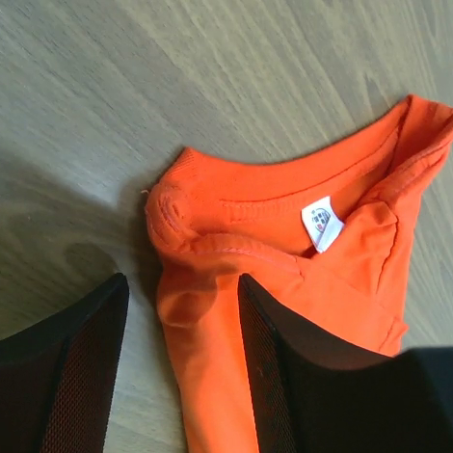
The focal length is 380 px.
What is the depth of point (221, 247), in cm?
14.4
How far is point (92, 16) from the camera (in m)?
0.118
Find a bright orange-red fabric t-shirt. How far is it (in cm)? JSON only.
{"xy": [225, 219], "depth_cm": 17.0}
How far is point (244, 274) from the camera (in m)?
0.153
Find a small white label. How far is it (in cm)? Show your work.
Position in the image: (323, 226)
Opposite edges: (312, 203), (333, 242)
Size in the image = sqrt((333 - 312)^2 + (242 - 203)^2) = 44 px
Actual size ≈ 2.5 cm
Depth = focal length * actual size / size in the image = 380 * 2.5 / 44 = 21.6 cm
